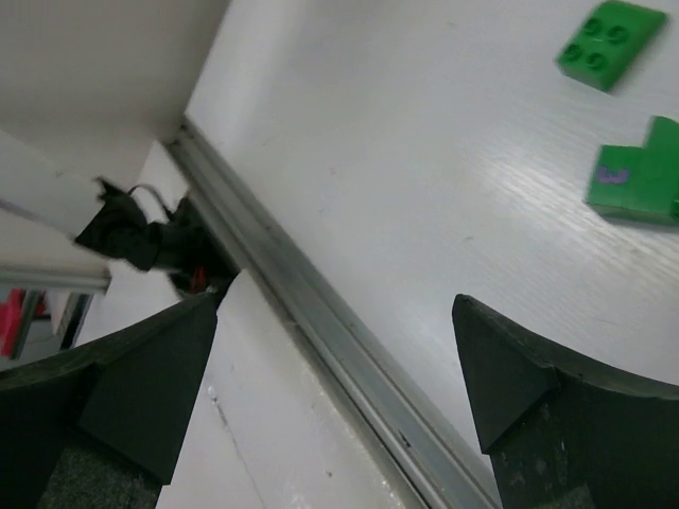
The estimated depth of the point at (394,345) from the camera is 12.8 inches.
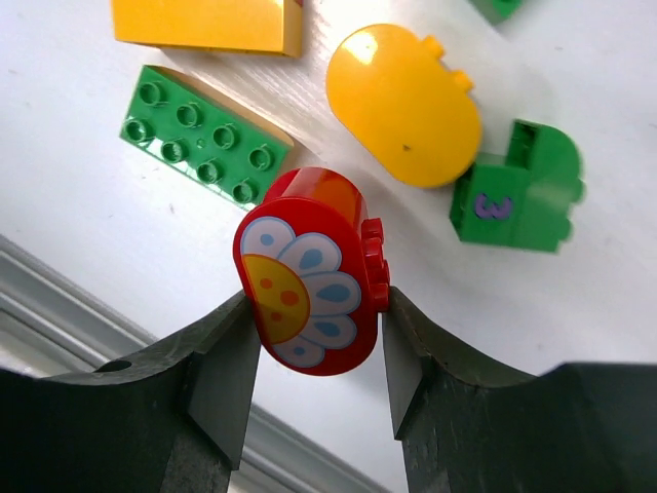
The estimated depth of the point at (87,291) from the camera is 8.9 inches.
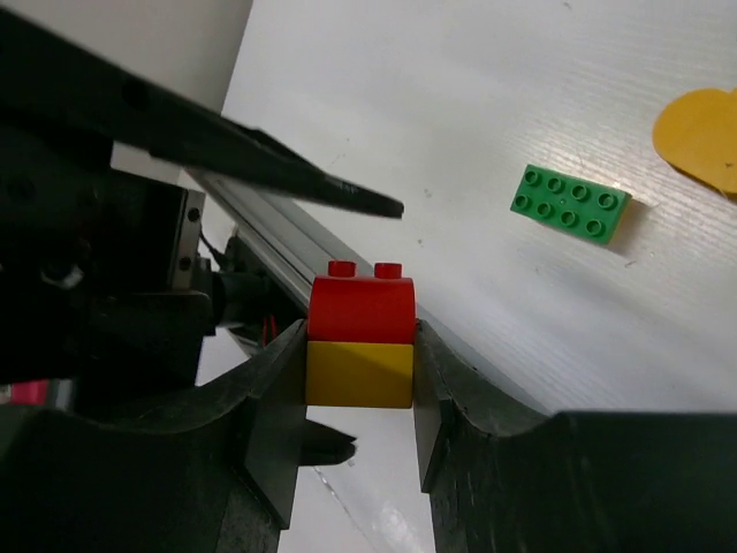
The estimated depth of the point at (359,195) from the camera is 5.5 inches.
